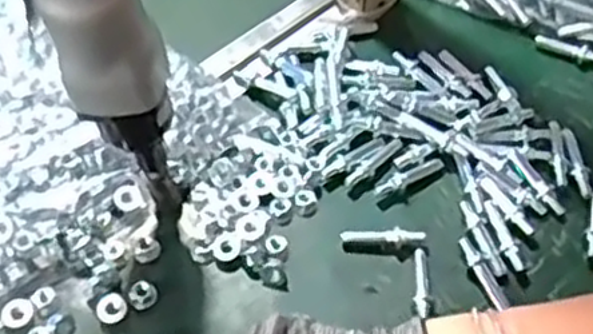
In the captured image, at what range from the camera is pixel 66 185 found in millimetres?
523

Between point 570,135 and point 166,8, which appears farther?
point 166,8

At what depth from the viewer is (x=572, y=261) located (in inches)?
21.37

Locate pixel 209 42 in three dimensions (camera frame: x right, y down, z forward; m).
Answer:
(-0.072, -0.104, 0.727)

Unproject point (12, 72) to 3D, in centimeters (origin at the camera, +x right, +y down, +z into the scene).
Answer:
(-18.1, -6.0, 56.3)

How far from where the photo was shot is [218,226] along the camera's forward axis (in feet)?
1.766

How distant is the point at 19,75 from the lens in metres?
0.561

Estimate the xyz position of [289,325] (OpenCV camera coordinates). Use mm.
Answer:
(-3, 71, 404)

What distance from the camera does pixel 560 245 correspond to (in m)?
0.547

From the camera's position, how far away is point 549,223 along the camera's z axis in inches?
21.76

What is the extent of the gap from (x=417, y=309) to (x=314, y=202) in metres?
0.093

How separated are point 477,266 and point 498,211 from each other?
40 mm

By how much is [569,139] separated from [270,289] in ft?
0.730

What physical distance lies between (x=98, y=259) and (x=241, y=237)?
3.34 inches

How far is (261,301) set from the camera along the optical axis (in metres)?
0.522

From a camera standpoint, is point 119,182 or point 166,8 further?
point 166,8

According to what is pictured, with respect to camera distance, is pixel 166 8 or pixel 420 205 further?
pixel 166 8

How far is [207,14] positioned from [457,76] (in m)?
0.236

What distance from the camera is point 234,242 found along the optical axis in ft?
1.752

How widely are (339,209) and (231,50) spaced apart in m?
0.155

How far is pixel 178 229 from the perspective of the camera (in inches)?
21.53
